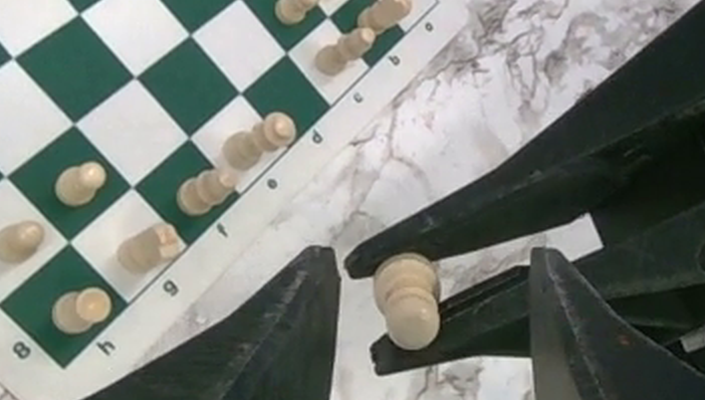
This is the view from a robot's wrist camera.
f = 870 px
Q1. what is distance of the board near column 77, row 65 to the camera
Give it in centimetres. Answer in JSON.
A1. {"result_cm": 40.7}

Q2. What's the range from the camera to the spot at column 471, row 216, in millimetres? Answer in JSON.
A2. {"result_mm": 202}

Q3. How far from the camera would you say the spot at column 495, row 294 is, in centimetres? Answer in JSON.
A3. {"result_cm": 19.2}

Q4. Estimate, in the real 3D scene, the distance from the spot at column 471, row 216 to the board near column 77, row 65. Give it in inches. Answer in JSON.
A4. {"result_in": 10.3}

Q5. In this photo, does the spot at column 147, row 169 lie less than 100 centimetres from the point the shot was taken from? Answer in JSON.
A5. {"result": true}

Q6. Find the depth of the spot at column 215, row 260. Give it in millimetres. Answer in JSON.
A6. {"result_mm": 423}

